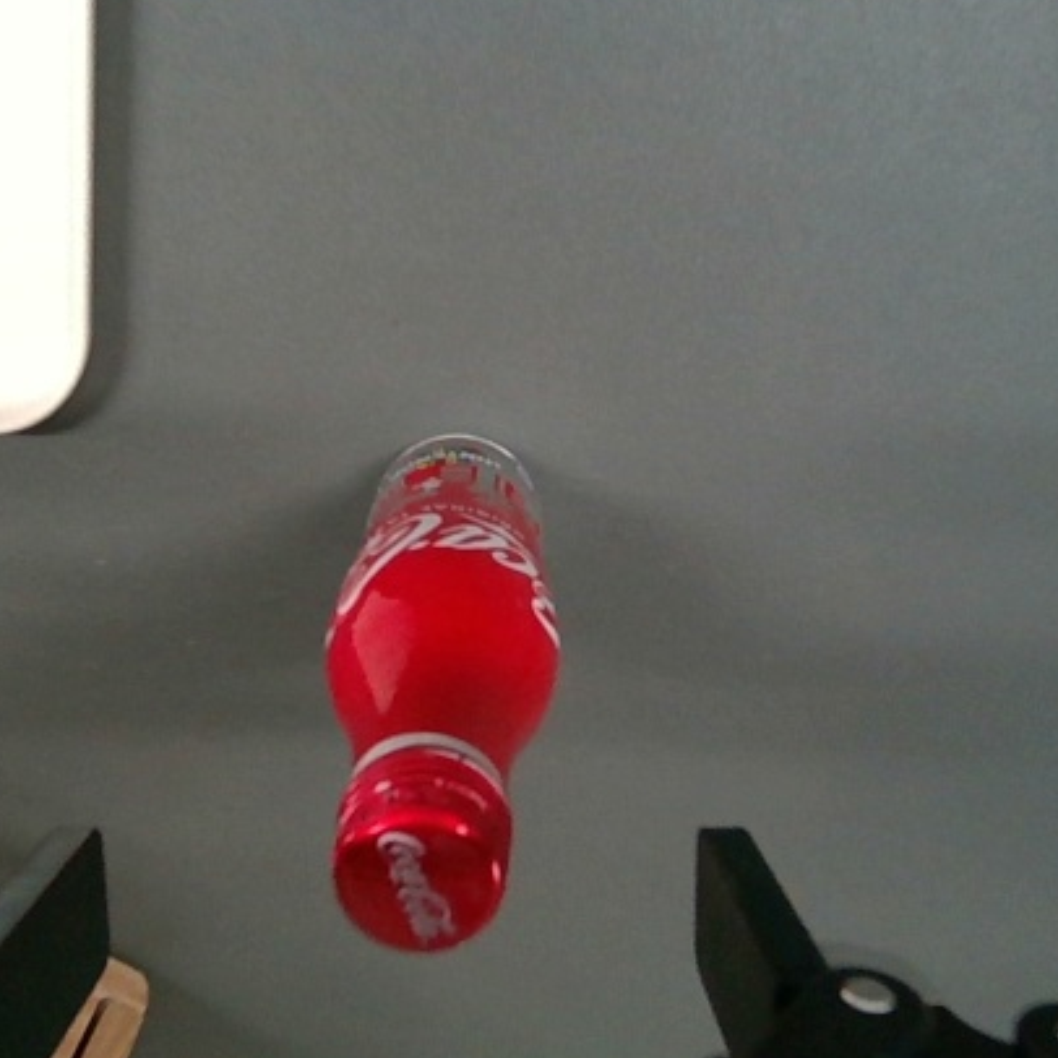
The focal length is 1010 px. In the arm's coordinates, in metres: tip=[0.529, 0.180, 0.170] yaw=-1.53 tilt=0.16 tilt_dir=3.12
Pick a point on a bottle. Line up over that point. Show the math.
Bottle: pixel (444, 644)
Where the gripper would land: (389, 849)
Gap right in the image ≈ 0.008 m
Gap up in the image ≈ 0.015 m
Image right, in the arm's axes = (cos(yaw), sin(yaw)) = (cos(-1.53), sin(-1.53)) = (0.041, -0.999)
Image up, in the arm's axes = (-sin(yaw), cos(yaw)) = (0.999, 0.041)
Move = gap right * image right + gap up * image up = 0.008 * (0.041, -0.999) + 0.015 * (0.999, 0.041) = (0.015, -0.007) m
Goal = tip + move = (0.529, 0.180) + (0.015, -0.007) = (0.544, 0.173) m
Length of the move = sqrt(0.015^2 + (-0.007)^2) = 0.017 m
Lined up to begin with (within 0.02 m)? 0.017 < 0.02, so yes
